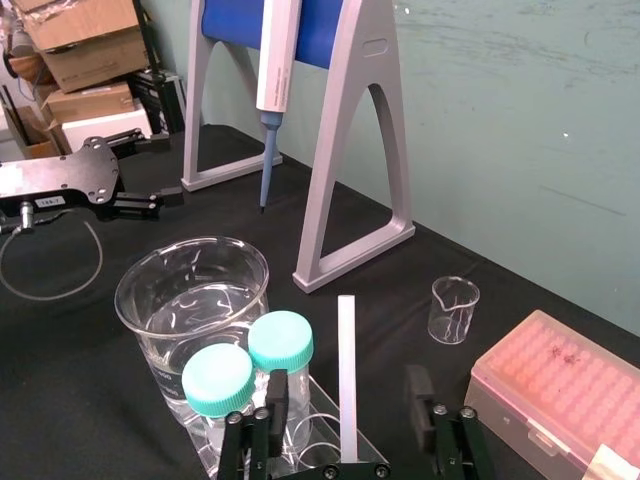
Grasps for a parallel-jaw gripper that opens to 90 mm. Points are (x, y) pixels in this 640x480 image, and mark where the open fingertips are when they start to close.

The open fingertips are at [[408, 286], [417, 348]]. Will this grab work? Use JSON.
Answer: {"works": false, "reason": "slips"}

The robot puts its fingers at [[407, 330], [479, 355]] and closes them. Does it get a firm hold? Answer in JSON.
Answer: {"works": false, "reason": "slips"}

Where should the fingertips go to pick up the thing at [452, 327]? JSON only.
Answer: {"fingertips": [[416, 305], [484, 324]]}

